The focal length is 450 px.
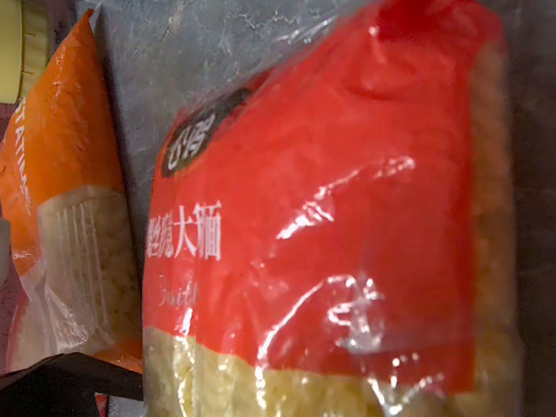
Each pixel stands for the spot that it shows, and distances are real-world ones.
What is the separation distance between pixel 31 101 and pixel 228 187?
1.110 ft

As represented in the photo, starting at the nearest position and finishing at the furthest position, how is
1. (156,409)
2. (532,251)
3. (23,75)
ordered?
(532,251), (156,409), (23,75)

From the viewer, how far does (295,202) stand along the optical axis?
0.309 ft

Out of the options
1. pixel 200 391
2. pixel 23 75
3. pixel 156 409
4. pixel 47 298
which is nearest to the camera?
pixel 200 391

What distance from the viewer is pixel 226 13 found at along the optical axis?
227 millimetres

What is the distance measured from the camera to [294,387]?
0.095 m

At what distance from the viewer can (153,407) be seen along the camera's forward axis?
159mm

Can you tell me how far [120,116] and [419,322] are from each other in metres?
0.335

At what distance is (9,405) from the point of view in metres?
0.209

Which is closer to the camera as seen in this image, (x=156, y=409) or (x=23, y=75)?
(x=156, y=409)

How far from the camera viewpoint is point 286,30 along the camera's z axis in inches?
7.31

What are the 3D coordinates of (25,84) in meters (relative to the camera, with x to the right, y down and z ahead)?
(-0.239, -0.111, 0.473)

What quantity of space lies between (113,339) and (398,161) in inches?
10.36

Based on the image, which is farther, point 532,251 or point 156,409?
point 156,409

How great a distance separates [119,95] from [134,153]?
0.192 ft

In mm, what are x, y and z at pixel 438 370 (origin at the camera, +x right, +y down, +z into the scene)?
(30, 28, 80)

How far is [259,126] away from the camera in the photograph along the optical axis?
4.17 inches

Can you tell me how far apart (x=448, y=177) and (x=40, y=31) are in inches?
19.23

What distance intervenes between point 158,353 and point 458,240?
0.108 metres

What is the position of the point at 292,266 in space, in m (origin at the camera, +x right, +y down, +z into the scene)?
(0.004, 0.011, 0.095)

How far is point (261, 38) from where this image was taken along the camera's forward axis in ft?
0.660

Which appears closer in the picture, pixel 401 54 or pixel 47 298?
pixel 401 54

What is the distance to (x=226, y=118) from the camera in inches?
4.88
